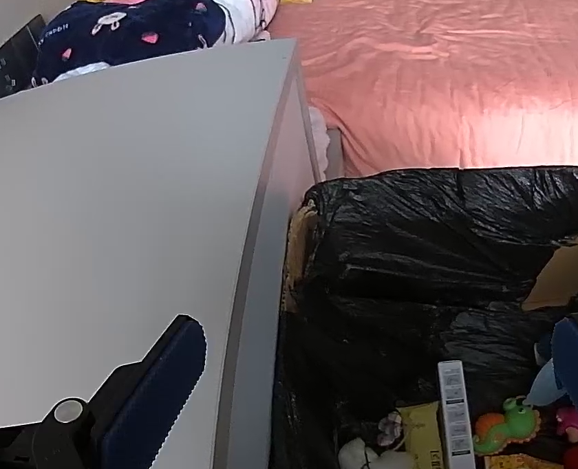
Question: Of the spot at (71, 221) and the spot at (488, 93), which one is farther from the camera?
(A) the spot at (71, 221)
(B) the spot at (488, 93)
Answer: (B)

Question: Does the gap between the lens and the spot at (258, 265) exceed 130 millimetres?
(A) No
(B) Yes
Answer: (B)

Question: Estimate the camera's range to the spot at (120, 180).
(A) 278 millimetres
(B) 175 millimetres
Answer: (A)

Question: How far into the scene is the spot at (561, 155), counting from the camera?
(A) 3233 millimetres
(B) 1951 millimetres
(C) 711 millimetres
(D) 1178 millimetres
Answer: (C)

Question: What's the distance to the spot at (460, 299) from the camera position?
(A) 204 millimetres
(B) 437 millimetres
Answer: (B)

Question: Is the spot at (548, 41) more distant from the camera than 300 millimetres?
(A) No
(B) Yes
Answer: (B)

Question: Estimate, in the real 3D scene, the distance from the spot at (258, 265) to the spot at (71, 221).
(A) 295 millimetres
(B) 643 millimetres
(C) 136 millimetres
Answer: (C)

